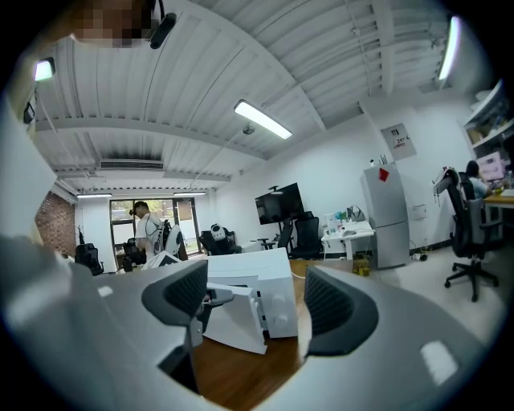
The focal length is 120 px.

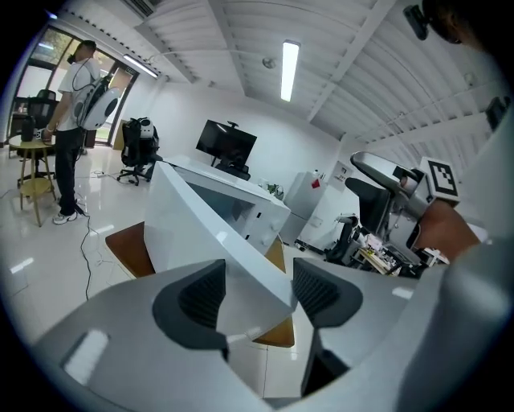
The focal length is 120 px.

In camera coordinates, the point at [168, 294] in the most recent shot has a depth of four centimetres.
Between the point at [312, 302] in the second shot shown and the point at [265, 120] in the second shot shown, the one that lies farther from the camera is the point at [265, 120] in the second shot shown.
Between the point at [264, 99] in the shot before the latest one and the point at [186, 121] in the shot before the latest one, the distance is one hundred forty-six centimetres.
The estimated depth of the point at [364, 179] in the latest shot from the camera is two hundred thirty-two centimetres.
